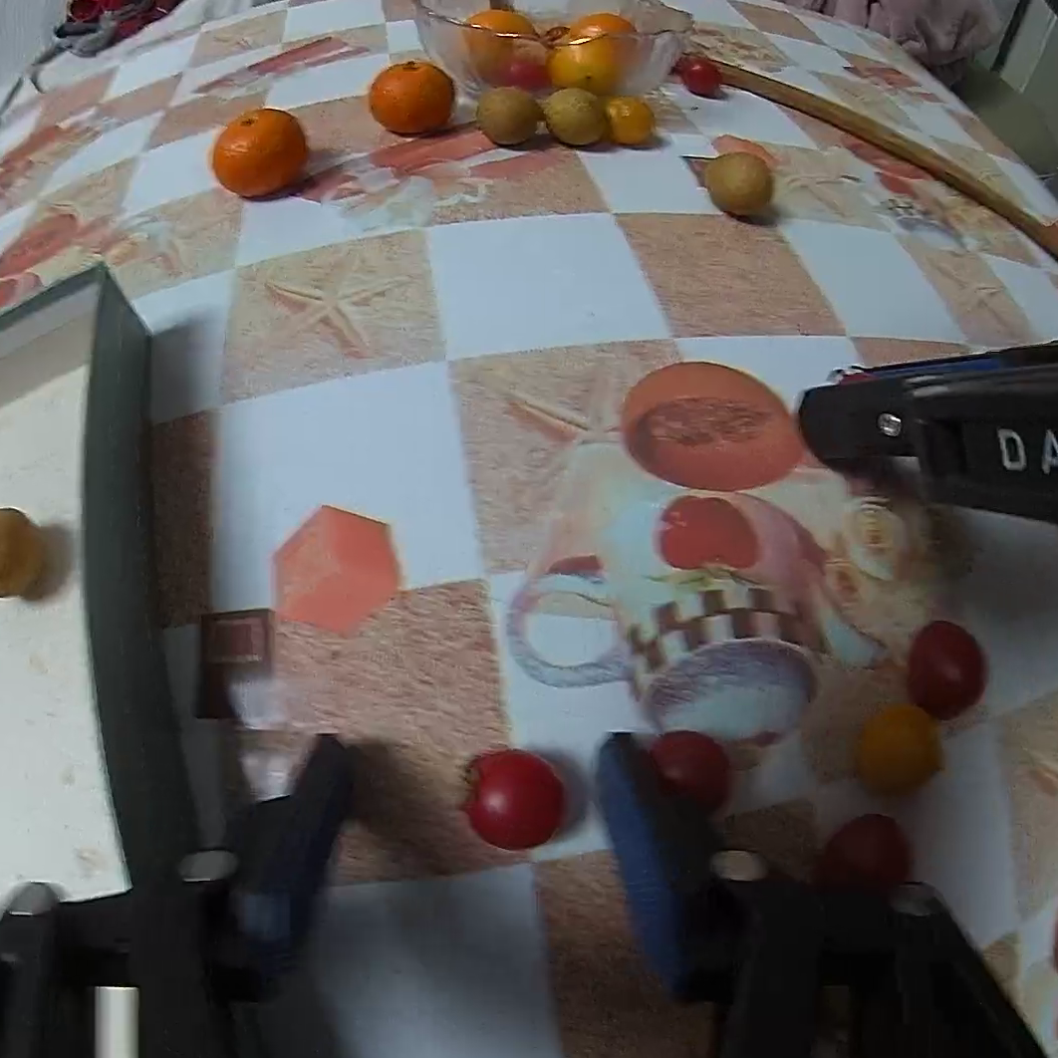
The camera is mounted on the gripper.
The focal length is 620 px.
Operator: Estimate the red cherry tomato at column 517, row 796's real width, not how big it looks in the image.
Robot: Approximately 1.8 cm.
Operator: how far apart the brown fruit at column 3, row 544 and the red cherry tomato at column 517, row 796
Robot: Approximately 13.7 cm.
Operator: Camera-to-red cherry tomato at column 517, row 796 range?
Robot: Approximately 10.9 cm.
